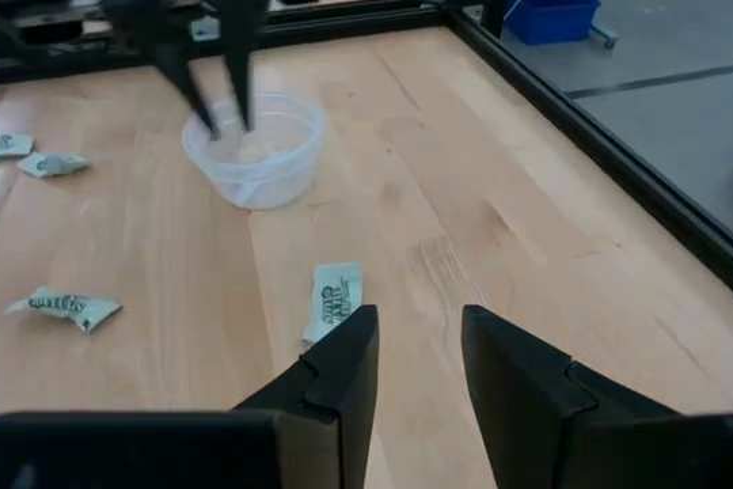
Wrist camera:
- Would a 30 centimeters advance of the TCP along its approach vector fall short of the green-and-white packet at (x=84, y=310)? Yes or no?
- no
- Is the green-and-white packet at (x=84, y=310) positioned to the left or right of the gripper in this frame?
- Left for the green-and-white packet at (x=84, y=310).
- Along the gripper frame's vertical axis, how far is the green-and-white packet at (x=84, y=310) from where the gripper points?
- Shift 7.8 centimeters down.
